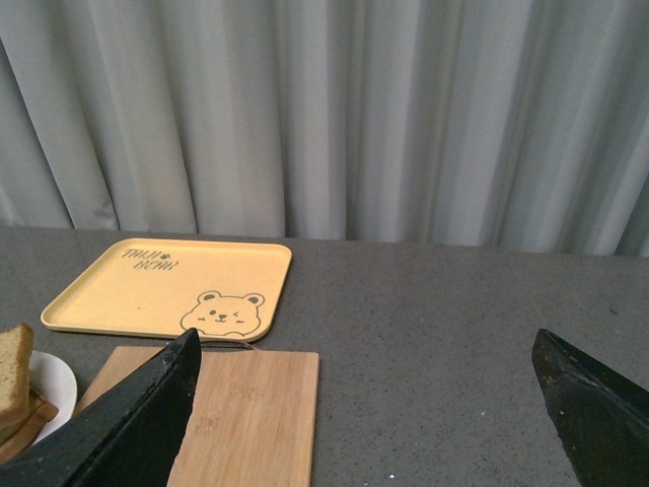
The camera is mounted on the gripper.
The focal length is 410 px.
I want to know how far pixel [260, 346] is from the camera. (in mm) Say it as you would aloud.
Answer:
four hundred ninety millimetres
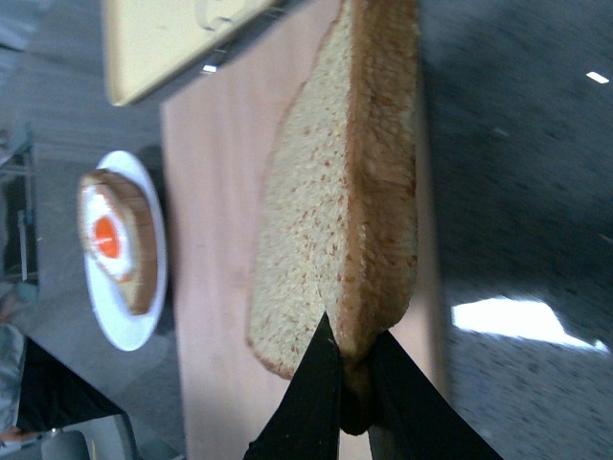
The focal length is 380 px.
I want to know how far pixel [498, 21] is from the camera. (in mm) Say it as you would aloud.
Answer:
one hundred sixty-two millimetres
